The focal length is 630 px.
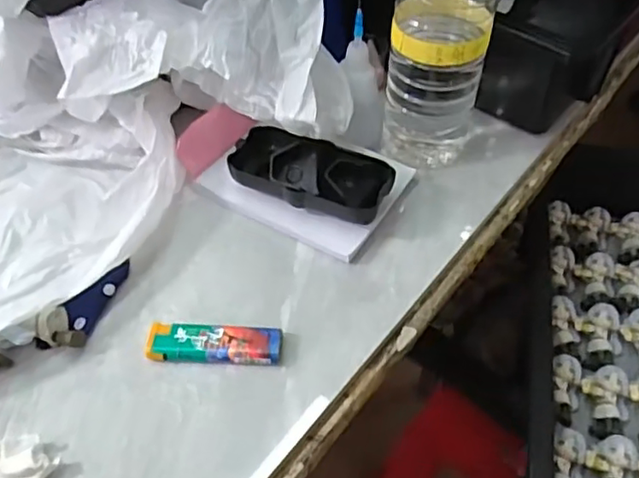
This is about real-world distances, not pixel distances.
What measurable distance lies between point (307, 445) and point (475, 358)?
1.084ft

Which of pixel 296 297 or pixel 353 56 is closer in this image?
pixel 296 297

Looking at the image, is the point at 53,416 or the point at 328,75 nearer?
the point at 53,416

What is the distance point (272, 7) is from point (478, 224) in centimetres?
20.0

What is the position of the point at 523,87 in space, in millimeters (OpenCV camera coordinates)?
(162, -121, 502)

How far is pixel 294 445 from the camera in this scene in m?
0.338

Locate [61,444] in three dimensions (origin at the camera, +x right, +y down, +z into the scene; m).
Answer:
(-0.138, 0.110, 0.338)

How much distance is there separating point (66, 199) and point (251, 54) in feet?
0.550

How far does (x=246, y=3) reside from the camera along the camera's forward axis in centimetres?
39.8

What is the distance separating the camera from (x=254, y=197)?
0.448m

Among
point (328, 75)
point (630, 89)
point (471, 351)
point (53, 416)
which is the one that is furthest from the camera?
point (630, 89)

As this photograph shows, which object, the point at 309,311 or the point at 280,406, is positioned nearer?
the point at 280,406

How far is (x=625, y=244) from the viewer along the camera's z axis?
64.0 cm

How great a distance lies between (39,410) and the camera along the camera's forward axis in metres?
0.351

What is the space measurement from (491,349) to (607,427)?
0.471 feet

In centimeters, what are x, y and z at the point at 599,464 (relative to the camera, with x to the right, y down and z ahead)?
(21.7, 17.5, 48.9)

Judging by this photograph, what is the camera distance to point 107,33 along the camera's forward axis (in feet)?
1.272

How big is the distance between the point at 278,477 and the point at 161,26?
0.278 meters

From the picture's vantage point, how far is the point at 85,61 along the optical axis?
0.383m

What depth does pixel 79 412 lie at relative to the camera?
34.9 cm

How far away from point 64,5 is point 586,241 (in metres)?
0.520

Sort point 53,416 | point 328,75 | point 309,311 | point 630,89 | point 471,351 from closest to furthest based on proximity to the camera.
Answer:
point 53,416
point 309,311
point 328,75
point 471,351
point 630,89

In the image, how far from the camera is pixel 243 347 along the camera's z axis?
364 mm
